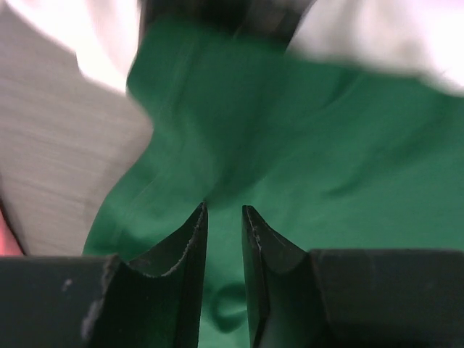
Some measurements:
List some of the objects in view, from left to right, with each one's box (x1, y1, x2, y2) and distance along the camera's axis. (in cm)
red cloth: [0, 212, 22, 257]; 24.4 cm
green cloth: [85, 20, 464, 348]; 16.3 cm

